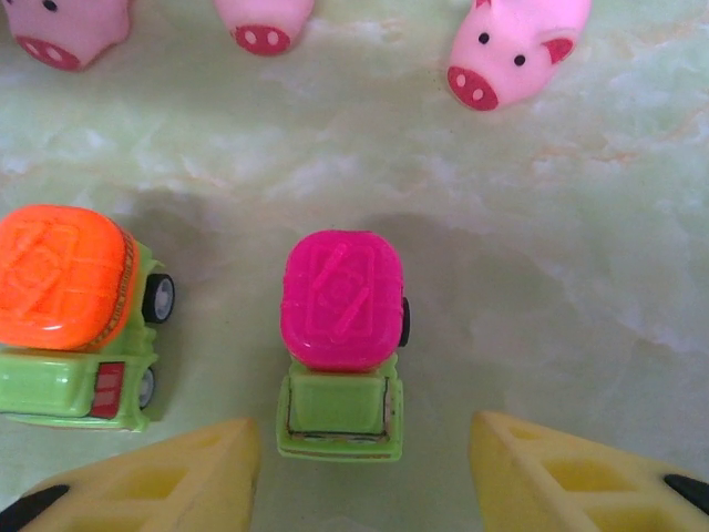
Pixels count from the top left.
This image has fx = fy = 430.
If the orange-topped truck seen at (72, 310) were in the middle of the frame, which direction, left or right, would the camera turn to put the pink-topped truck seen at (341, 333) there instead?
right
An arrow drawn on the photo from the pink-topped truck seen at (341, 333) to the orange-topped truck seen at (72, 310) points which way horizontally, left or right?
left
